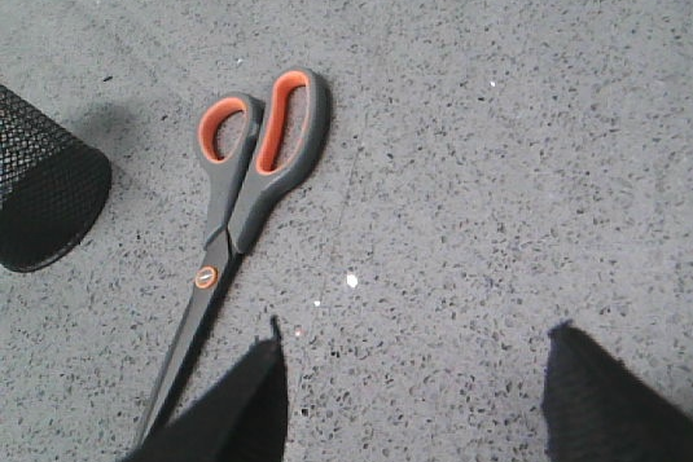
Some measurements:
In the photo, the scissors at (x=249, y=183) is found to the left of the gripper.
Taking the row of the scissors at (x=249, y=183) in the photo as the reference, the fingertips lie below it.
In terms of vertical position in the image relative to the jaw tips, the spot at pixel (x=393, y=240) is further up.
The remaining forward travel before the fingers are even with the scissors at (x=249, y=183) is 19.4 centimeters.
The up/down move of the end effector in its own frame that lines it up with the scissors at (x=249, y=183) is 2.6 centimeters down.
